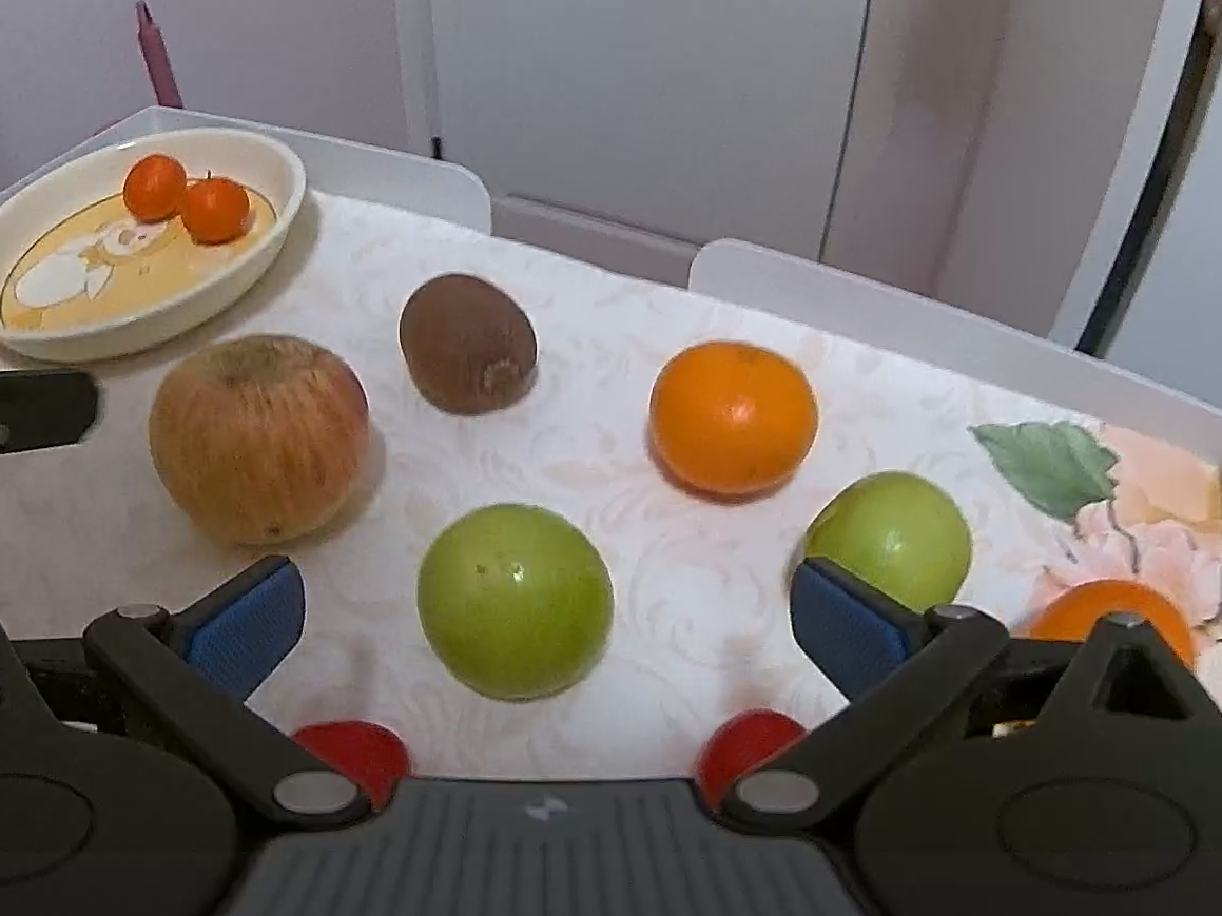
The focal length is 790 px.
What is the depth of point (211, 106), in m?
1.051
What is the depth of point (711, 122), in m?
1.212
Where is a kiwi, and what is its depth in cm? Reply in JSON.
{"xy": [470, 346], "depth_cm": 29.1}
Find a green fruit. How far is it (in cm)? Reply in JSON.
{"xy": [511, 593], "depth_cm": 19.3}
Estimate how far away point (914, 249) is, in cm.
116.4
